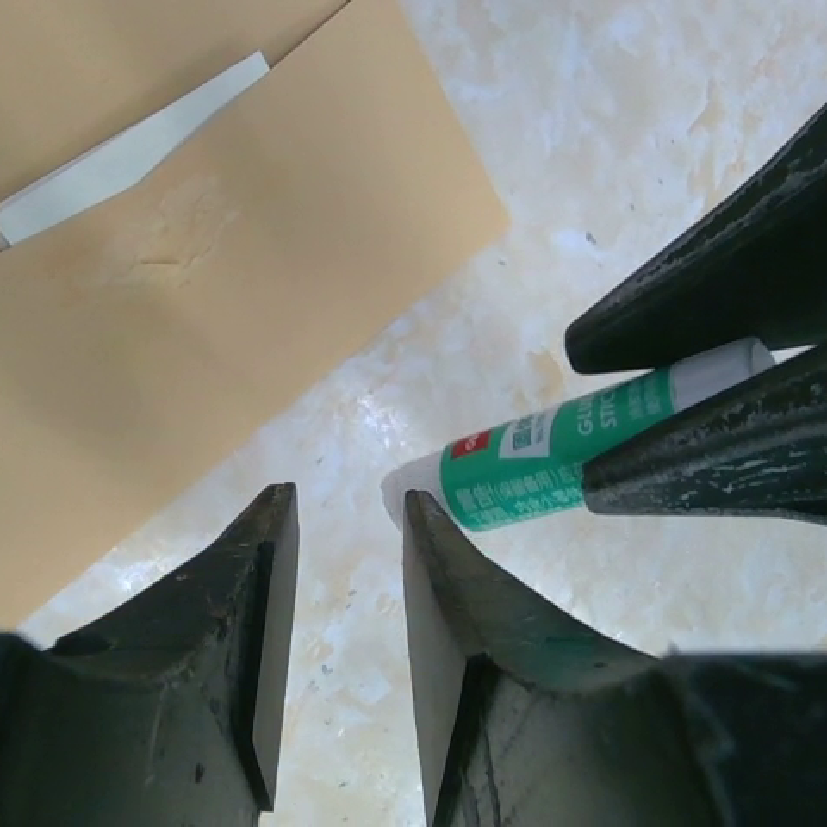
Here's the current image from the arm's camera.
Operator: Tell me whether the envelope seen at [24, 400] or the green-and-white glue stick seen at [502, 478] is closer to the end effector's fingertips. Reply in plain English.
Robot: Out of the envelope seen at [24, 400] and the green-and-white glue stick seen at [502, 478], the TCP is closer to the green-and-white glue stick.
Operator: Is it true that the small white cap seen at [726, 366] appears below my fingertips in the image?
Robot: No.
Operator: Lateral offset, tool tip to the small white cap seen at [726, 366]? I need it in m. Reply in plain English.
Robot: The lateral offset of the small white cap seen at [726, 366] from the gripper fingertips is 0.052 m right.
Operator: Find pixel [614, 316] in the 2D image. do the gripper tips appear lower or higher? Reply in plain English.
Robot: In the 2D image, the gripper tips appear lower than pixel [614, 316].
